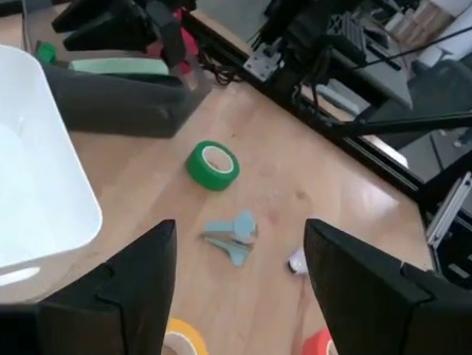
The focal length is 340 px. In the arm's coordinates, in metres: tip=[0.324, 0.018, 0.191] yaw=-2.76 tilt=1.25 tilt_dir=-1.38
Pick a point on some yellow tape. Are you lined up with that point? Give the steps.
Yellow tape: at (184, 340)
Where the gripper would land if lowered vertically: below the picture
Gap right in the picture ≈ 0.061 m
Gap up in the picture ≈ 0.039 m
Picture right, in the arm's axes = (cos(yaw), sin(yaw)) = (cos(-2.76), sin(-2.76)) = (-0.928, -0.372)
Picture up, in the arm's axes = (-sin(yaw), cos(yaw)) = (0.372, -0.928)
Move = gap right * picture right + gap up * picture up = 0.061 * (-0.928, -0.372) + 0.039 * (0.372, -0.928) = (-0.042, -0.059) m
Goal = tip + move = (0.324, 0.018) + (-0.042, -0.059) = (0.282, -0.041) m
Distance to move = sqrt((-0.042)^2 + (-0.059)^2) = 0.072 m
Lined up (within 0.02 m)? 0.072 >= 0.02, so no
